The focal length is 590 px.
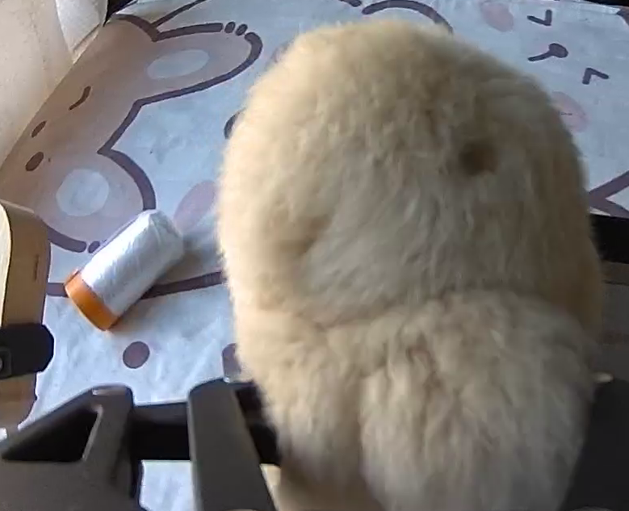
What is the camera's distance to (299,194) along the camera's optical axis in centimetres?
8.9

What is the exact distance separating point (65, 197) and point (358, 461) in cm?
44.3

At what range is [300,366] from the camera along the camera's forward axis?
0.09 meters

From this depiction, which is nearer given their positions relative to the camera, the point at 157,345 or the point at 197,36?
the point at 157,345

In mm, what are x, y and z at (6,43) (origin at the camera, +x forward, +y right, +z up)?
(469, -288, 181)

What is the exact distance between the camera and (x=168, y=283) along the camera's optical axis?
0.40 meters

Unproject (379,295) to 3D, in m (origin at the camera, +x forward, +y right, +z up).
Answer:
(0.088, 0.009, -0.006)

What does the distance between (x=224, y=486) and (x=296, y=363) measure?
2.7 cm

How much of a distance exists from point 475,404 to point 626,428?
0.02 m

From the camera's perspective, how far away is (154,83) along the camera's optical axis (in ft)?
1.74

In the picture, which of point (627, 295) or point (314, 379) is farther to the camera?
point (627, 295)

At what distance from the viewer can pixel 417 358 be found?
0.277 feet

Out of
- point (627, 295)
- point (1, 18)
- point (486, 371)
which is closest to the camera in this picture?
point (486, 371)

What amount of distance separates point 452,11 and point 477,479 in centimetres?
49.6

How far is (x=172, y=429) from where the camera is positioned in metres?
0.09

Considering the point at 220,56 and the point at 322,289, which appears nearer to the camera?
the point at 322,289

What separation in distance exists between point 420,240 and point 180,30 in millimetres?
552

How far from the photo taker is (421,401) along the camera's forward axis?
0.08 meters

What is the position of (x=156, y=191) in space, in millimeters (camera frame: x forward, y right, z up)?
(454, -124, 47)

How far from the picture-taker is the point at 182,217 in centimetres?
43.4

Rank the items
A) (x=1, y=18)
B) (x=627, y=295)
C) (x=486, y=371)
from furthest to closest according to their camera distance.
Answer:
1. (x=1, y=18)
2. (x=627, y=295)
3. (x=486, y=371)

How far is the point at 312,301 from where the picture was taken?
0.09 meters

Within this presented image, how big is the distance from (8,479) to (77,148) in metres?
0.48
